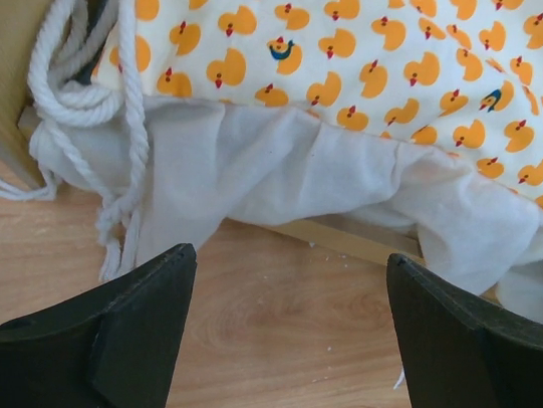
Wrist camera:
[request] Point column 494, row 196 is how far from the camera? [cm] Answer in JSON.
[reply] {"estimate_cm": 20}
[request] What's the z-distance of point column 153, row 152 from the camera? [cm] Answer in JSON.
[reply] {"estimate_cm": 18}
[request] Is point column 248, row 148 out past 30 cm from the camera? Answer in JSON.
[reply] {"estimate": false}
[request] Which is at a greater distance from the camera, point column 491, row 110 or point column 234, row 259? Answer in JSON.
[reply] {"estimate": "point column 234, row 259"}
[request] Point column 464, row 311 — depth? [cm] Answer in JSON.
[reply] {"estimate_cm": 9}
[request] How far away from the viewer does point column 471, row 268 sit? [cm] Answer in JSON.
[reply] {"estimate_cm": 21}
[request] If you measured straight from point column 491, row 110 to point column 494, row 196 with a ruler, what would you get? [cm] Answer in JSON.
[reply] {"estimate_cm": 4}
